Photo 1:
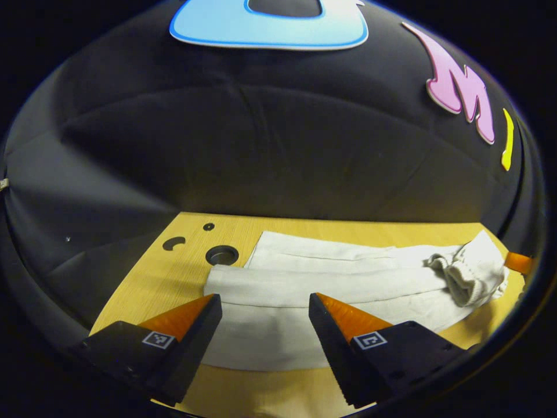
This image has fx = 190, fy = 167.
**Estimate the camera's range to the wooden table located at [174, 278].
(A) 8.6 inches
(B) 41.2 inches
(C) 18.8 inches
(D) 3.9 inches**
(A)

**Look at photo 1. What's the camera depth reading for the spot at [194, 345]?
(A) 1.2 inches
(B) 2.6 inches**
(B)

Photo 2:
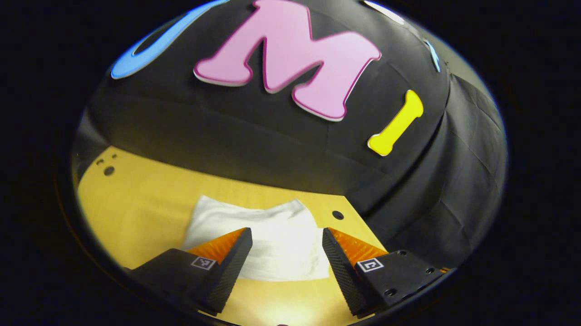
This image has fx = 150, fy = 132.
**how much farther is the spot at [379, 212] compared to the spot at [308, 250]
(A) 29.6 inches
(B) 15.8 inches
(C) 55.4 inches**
(B)

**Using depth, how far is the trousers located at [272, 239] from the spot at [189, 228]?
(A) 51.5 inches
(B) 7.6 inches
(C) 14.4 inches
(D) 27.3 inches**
(B)

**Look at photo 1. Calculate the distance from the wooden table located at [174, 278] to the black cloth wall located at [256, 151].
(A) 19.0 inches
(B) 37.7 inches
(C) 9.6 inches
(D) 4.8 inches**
(C)

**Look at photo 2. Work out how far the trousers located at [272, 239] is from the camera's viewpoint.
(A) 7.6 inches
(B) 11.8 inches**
(B)

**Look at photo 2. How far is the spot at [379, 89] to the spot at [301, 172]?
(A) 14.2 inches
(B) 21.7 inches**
(A)

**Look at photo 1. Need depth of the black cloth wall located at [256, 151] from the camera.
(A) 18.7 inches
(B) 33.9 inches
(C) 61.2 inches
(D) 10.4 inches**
(D)

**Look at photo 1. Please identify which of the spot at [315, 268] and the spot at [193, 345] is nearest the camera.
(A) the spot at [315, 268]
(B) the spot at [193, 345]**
(B)

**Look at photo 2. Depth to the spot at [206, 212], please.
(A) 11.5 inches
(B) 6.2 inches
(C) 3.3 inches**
(A)

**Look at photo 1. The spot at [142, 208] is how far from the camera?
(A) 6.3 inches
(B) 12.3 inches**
(B)

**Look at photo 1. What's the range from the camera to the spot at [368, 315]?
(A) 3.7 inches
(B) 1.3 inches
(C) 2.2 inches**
(A)

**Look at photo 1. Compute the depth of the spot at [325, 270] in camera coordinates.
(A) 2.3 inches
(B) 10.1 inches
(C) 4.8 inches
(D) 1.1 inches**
(B)

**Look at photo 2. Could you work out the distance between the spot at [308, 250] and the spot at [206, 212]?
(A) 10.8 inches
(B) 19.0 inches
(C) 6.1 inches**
(A)

